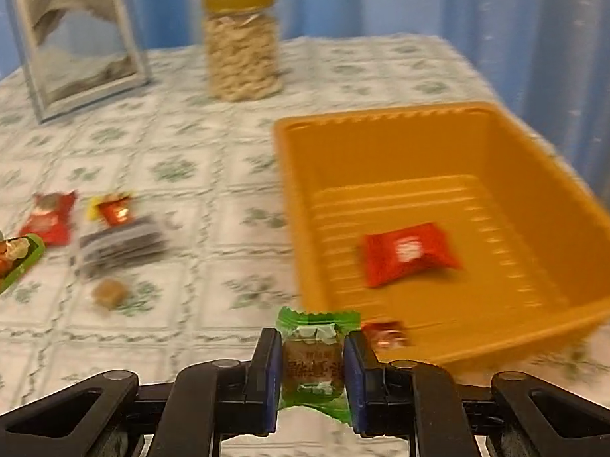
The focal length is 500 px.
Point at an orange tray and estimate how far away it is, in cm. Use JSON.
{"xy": [447, 124], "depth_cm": 44.0}
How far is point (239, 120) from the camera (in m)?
0.562
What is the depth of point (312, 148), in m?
0.431
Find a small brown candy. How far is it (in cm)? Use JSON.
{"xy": [110, 294], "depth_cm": 33.8}
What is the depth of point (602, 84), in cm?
97.7
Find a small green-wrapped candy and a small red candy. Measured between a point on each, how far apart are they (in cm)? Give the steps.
Small green-wrapped candy: pixel (314, 355), depth ≈ 12.8 cm
Small red candy: pixel (385, 336), depth ≈ 29.6 cm
Difference across the image ≈ 5.5 cm
Depth difference = 29.6 - 12.8 = 16.8 cm
Distance = √(difference across the image² + depth difference²) = √(5.5² + 16.8²) = 17.7 cm
